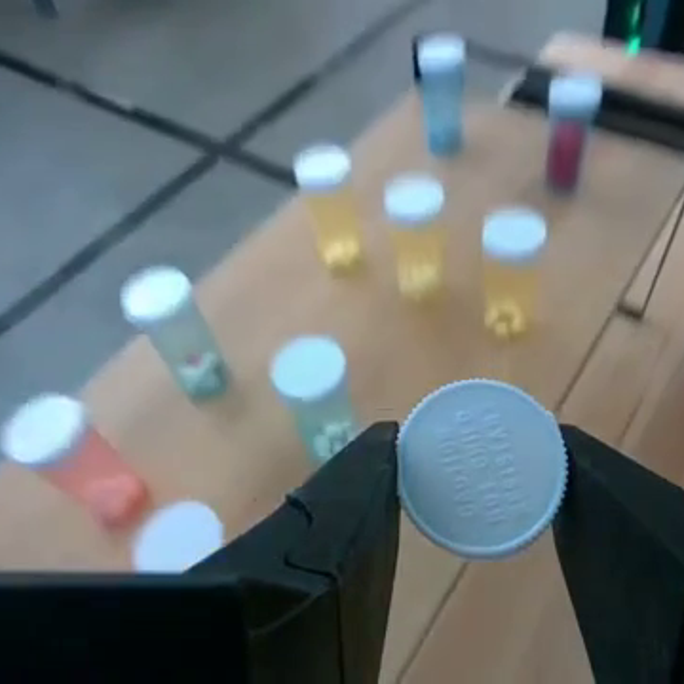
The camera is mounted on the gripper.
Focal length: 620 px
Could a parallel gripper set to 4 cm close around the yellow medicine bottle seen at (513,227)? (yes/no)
Yes.
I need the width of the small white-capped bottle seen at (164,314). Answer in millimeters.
23 mm.
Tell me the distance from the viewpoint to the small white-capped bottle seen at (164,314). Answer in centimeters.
23.9 cm.
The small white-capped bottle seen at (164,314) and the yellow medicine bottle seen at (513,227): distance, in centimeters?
14.4 cm.
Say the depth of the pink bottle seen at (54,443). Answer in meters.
0.207 m.
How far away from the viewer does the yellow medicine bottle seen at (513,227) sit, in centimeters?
25.4 cm.
